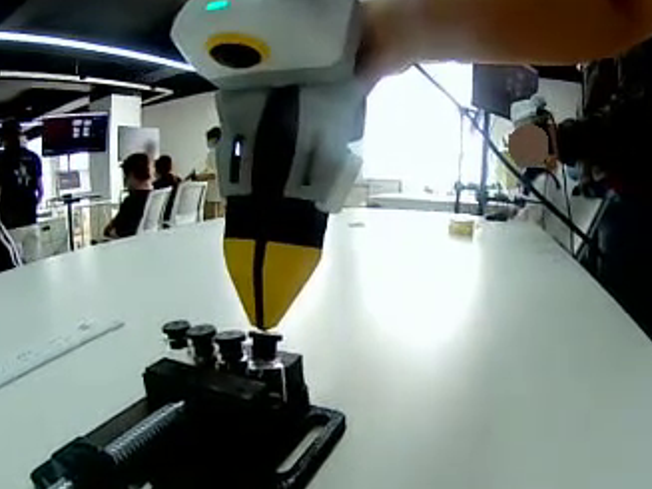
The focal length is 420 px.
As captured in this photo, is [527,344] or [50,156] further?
[50,156]

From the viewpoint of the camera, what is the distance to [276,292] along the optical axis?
21.5cm

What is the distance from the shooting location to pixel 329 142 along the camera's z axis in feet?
0.67

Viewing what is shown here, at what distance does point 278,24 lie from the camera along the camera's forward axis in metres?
0.16

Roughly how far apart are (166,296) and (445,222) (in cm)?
110.7

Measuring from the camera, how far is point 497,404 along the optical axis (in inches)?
10.07

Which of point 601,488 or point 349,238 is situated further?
point 349,238

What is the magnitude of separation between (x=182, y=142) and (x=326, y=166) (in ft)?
21.30

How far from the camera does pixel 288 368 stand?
23.3 cm

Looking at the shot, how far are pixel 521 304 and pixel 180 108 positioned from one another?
6.54 m

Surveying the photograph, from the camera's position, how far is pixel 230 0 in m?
0.15

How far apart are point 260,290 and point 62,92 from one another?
23.261 feet

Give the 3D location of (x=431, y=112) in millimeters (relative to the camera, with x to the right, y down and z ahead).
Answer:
(1130, -1510, 4452)

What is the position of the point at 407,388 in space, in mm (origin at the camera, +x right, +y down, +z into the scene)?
(59, 104, 287)

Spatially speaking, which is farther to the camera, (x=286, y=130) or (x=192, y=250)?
(x=192, y=250)

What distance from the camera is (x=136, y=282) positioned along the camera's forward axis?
0.61 m

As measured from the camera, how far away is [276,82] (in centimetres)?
20.3

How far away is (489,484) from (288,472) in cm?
10.5

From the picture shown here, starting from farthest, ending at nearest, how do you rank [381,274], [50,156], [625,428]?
[50,156] > [381,274] > [625,428]

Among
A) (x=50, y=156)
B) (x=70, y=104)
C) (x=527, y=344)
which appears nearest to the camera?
(x=527, y=344)

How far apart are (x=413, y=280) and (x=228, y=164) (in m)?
0.44

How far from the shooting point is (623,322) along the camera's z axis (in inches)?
16.31

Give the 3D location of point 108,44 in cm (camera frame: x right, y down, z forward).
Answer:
(-255.9, -240.5, 402.3)
